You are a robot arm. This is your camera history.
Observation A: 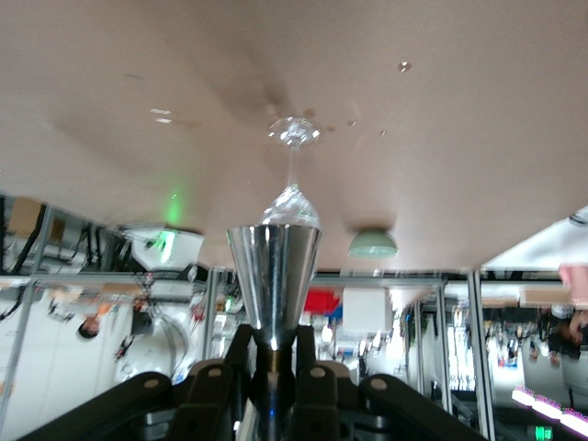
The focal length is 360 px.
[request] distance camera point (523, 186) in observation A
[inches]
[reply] 24.9
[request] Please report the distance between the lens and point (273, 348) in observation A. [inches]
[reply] 5.4
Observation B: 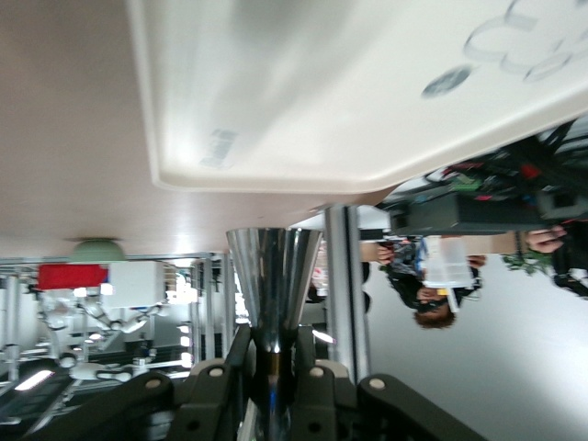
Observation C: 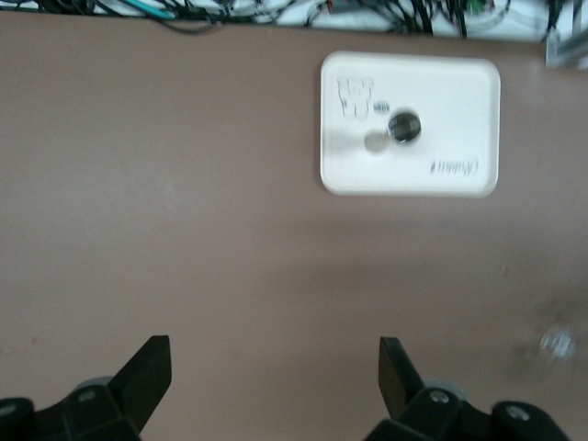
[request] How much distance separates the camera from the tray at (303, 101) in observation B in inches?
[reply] 7.4
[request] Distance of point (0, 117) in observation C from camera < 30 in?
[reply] yes
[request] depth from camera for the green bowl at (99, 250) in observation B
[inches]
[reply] 34.2
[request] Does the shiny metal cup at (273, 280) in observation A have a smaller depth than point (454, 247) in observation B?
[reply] yes
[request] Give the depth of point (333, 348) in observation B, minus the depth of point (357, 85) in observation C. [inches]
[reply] -3.9
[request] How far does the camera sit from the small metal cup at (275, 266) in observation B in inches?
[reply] 5.3
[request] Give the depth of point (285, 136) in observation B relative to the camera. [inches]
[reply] 9.4
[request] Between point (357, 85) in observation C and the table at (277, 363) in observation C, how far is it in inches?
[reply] 18.6
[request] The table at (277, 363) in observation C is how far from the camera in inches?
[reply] 23.0
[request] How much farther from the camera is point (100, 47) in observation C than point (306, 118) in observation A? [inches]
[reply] 3.0
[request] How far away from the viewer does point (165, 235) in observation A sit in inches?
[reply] 39.3
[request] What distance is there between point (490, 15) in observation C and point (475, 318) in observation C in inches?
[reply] 20.5
